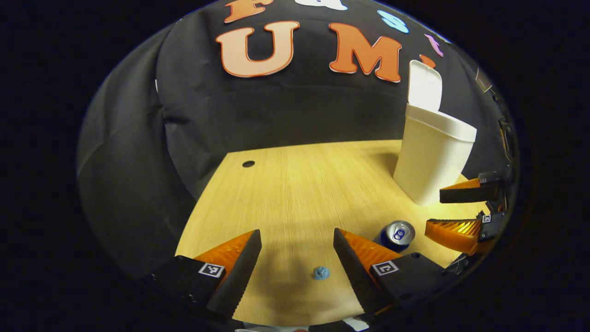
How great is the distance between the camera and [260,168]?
52.8cm

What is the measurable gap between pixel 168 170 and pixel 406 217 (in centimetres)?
85.3

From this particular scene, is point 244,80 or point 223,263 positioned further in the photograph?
point 244,80

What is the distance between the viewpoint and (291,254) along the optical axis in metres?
0.247

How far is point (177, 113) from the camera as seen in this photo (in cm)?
43.2

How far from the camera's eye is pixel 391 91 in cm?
46.2

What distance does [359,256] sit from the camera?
0.292ft

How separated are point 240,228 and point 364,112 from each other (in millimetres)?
687

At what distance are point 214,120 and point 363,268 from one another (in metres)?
0.679

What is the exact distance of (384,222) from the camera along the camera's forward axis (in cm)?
28.5

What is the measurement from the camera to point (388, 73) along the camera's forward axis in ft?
1.331

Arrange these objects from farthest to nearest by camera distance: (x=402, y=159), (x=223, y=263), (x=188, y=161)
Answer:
(x=188, y=161) > (x=402, y=159) > (x=223, y=263)

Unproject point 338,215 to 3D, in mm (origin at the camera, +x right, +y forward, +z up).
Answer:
(104, 328, -124)

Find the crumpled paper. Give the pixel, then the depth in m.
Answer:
[321,273], 0.193 m

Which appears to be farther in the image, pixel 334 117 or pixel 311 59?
pixel 334 117

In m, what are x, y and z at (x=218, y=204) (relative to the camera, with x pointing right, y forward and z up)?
(-0.221, 0.375, -0.115)

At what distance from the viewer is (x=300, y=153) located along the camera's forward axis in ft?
1.999

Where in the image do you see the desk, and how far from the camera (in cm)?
(295,185), 43.9 cm

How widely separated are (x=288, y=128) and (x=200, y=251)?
0.589 meters
